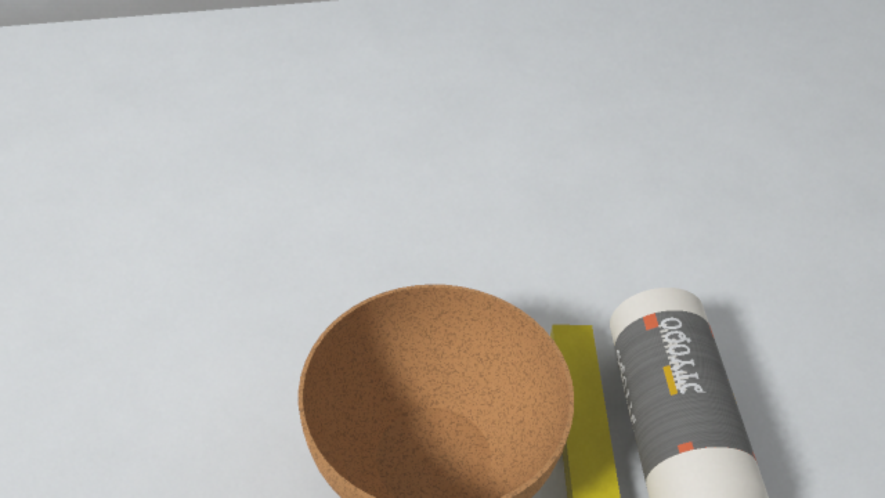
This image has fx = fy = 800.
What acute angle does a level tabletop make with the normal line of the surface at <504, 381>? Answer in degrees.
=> 34
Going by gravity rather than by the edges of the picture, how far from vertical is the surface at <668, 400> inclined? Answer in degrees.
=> 57
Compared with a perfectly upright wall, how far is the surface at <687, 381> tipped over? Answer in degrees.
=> 82
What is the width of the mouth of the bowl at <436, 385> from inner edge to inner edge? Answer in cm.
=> 11.3
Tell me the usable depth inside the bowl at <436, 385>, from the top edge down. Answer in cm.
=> 5.8
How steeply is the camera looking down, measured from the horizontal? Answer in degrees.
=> 45
